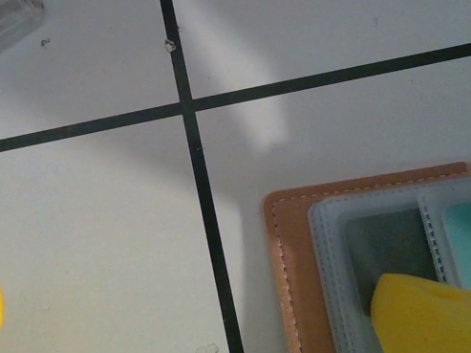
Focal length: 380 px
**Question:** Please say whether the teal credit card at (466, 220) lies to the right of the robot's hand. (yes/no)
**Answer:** yes

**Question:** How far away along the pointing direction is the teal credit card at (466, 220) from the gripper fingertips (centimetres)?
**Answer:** 1.2 cm forward.

